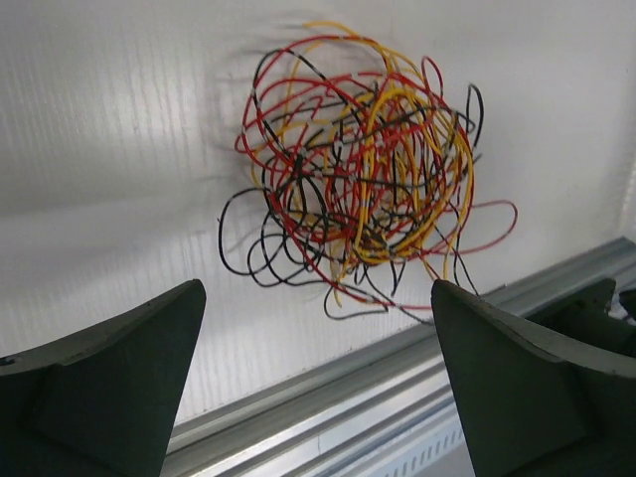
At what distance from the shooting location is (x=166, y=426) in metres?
0.116

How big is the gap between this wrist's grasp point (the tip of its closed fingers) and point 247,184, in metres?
0.070

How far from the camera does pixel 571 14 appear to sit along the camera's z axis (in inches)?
10.72

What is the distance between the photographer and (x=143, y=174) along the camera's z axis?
168 millimetres

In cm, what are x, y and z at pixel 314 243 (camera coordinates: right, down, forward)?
(0.6, -0.2, 22.2)

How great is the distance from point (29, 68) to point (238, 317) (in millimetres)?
141

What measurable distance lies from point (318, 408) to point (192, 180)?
18.3 centimetres

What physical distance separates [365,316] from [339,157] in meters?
0.114

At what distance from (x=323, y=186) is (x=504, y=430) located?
14.9 centimetres

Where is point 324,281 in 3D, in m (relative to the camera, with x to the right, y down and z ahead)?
(0.013, 0.021, 0.238)

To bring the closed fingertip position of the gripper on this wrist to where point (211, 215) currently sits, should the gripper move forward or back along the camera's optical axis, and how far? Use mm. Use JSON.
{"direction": "forward", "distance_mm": 39}

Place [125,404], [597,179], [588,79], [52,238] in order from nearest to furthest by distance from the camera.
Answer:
[125,404]
[52,238]
[588,79]
[597,179]

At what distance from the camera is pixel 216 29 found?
0.165 meters

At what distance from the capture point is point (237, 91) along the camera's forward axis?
0.177 meters

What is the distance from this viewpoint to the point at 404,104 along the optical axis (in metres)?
0.217

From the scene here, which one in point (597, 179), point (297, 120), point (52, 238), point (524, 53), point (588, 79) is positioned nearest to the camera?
point (52, 238)

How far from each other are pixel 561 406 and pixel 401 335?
23.3 centimetres

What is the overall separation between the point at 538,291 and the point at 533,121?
7.22 inches

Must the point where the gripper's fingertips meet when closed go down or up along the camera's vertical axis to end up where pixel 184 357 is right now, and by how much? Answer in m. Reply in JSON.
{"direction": "down", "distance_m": 0.019}

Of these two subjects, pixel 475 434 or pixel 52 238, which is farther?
pixel 52 238

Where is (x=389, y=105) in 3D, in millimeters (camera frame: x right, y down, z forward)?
(48, -79, 212)

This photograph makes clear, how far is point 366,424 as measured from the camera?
30.3 cm

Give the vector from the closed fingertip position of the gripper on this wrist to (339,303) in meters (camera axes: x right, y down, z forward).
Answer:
(0.025, 0.019, 0.100)

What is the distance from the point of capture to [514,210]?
0.315 metres

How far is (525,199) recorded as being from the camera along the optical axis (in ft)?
1.042

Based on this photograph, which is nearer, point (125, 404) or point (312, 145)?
point (125, 404)

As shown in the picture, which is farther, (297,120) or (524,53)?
(524,53)
